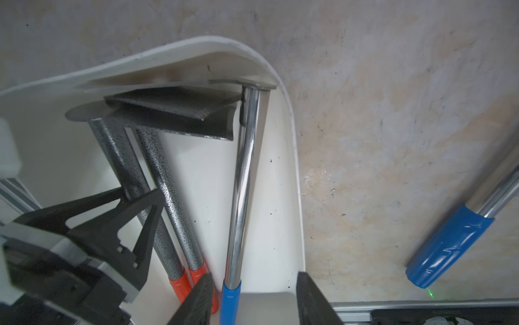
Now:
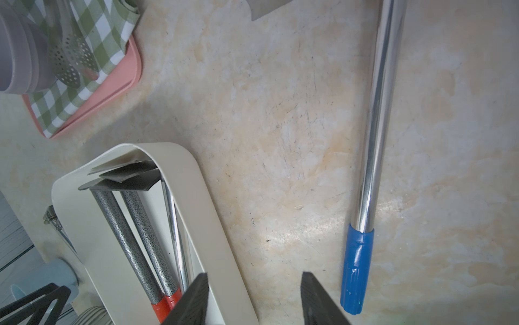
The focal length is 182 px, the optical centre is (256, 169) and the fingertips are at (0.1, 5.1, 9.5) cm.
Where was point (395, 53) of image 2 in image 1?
out of view
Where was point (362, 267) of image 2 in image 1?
[461, 250]
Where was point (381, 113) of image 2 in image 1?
out of view
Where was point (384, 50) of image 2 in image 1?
out of view
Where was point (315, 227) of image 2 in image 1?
[411, 204]
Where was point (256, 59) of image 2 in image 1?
out of view
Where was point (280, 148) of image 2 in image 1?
[417, 102]
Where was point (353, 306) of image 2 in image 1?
[428, 281]
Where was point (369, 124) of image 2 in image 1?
out of view
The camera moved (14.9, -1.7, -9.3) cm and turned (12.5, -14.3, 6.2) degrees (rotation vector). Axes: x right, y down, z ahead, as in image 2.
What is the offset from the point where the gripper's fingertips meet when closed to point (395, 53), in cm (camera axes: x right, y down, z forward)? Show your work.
Same point in image 1: out of view, so can't triangulate
Depth ≈ 15.4 cm
Right of the camera ≈ 11.8 cm
Down from the camera ≈ -9.2 cm
From the fingertips = (right, down, depth) - fingertips = (11.8, -9.2, 15.4) - (0.1, 5.1, 9.5) = (11.7, -14.3, 5.9) cm
Between the fingers? no
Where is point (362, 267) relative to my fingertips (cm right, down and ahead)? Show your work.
Same point in image 1: (461, 250)
Lens distortion: small
Without the rotation = (461, 250) rotated by (-12.5, 14.3, -6.2) degrees = (686, 320)
Disparity in x = 686 - 362 = 324 px
Pixels from centre = 686 - 256 = 430 px
Depth = (focal length * move right - pixels from centre * move ahead) / disparity = (182 * 14.9 - 430 * (-9.3)) / 324 = (2711.8 - (-3999)) / 324 = 6710.8 / 324 = 20.7 cm
Right of the camera ≈ 12.0 cm
Down from the camera ≈ 10.3 cm
From the fingertips = (right, down, depth) - fingertips = (12.0, 10.3, 20.7) - (0.1, 5.1, 9.5) = (11.9, 5.2, 11.2) cm
Between the fingers? no
